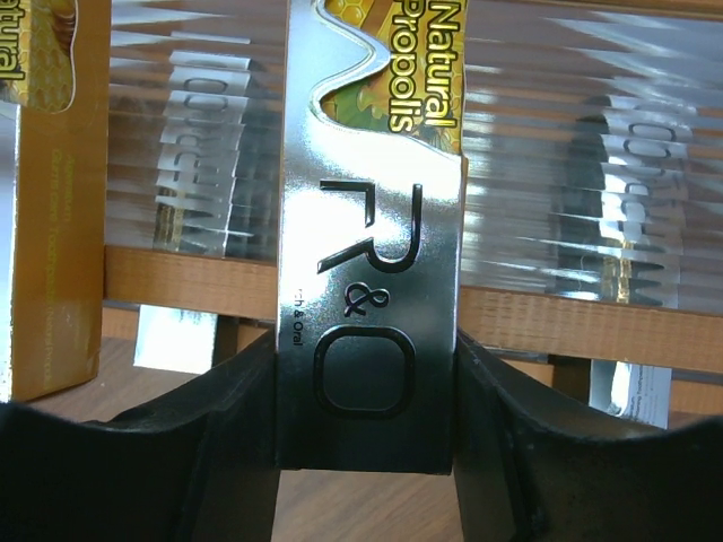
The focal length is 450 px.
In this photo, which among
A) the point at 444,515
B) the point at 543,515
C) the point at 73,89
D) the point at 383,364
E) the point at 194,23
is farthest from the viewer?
the point at 444,515

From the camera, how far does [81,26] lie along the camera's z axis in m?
0.14

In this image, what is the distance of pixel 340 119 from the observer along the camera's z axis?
114mm

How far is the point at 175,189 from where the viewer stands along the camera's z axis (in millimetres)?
252

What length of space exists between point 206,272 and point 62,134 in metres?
0.06

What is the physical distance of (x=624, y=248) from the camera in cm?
24.1

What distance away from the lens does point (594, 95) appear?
237 mm

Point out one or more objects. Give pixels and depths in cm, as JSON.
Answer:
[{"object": "shelf rail", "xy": [565, 322], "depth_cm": 15.1}, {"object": "gold-sided carton", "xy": [51, 203], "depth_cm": 12.7}, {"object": "silver toothpaste carton", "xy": [373, 203], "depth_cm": 11.3}]

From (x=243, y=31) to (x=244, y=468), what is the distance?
0.24m

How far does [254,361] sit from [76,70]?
0.356 ft

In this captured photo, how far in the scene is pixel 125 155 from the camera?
256 mm

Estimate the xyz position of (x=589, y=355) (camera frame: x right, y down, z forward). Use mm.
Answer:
(75, 26, 151)

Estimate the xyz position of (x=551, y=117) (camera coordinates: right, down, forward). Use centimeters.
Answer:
(9.8, -8.6, 23.8)

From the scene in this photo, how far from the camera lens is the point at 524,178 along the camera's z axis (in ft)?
0.80

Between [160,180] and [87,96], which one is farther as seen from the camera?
[160,180]

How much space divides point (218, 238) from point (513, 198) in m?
0.17

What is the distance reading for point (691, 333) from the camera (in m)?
0.15

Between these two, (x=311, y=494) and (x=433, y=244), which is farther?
(x=311, y=494)
